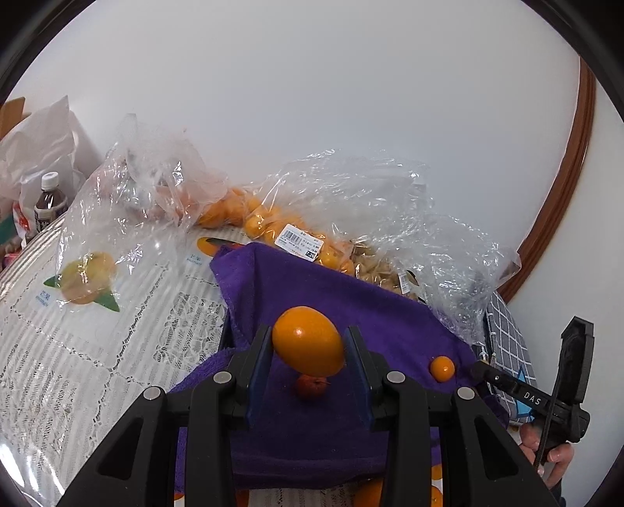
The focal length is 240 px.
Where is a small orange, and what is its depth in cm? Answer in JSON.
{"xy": [441, 368], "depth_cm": 23.9}
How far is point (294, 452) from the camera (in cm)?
12.9
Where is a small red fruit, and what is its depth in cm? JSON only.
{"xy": [311, 385], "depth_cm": 16.3}
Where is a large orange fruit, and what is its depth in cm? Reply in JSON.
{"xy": [307, 340], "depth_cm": 10.9}
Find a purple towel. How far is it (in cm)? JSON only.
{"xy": [350, 308], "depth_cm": 28.5}
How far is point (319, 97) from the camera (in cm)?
31.2
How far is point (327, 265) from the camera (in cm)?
31.8
